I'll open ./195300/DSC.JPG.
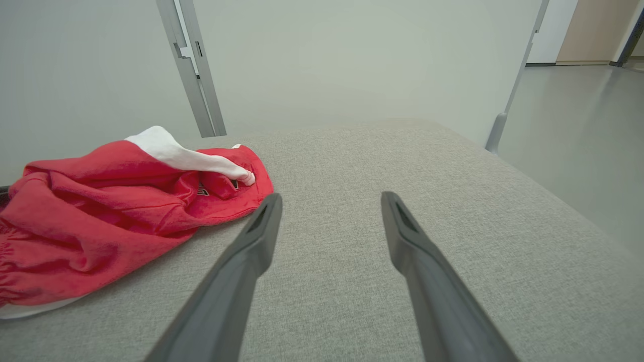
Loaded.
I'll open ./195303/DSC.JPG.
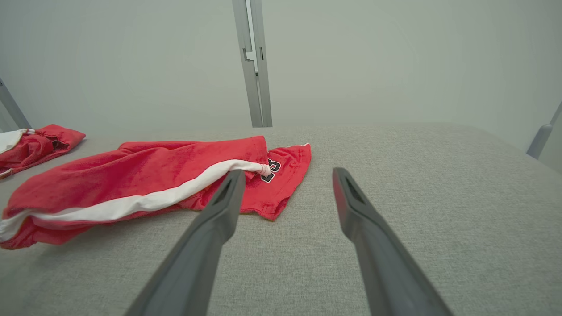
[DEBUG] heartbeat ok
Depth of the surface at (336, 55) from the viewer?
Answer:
26.1in.
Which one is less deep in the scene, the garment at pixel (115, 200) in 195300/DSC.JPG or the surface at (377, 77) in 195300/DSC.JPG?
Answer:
The garment at pixel (115, 200) in 195300/DSC.JPG.
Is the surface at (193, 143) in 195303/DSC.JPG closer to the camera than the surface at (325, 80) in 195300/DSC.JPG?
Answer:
Yep.
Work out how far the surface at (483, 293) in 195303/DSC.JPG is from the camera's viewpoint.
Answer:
6.7in.
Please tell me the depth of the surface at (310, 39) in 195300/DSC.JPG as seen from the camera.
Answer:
25.9in.
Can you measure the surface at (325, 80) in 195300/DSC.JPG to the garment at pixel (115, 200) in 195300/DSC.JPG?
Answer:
24.7in.
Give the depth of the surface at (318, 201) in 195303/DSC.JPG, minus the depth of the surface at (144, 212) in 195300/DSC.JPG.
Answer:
2.1in.
